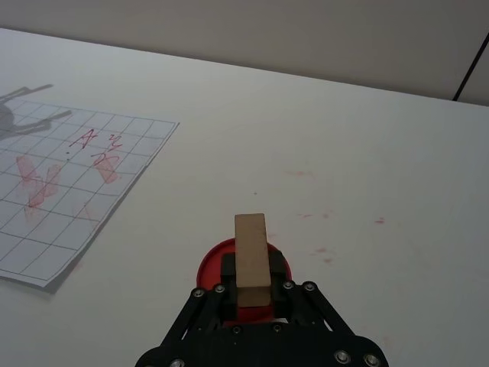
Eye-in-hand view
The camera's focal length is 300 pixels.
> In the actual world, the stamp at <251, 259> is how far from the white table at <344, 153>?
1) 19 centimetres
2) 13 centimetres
1
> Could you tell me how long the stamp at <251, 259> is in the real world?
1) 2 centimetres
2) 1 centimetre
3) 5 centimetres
3
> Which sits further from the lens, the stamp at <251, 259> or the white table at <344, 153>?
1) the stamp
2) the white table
2
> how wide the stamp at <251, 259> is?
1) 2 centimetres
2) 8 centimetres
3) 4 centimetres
1
